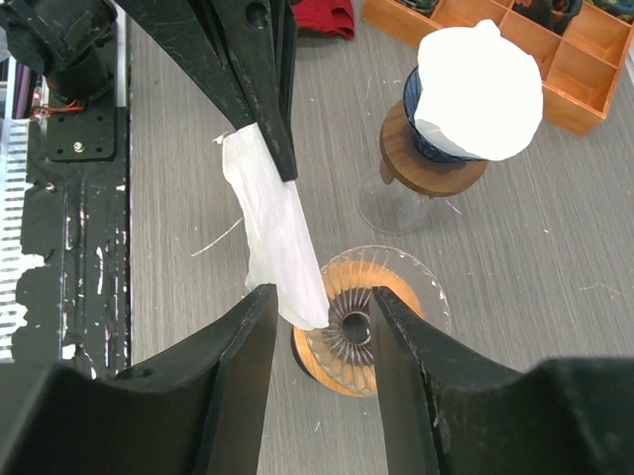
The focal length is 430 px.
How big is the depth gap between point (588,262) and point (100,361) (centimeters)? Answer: 10.0
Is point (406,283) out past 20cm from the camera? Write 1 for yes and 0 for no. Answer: 1
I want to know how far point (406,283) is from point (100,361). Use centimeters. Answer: 31.1
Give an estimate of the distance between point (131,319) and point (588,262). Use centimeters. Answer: 53.7
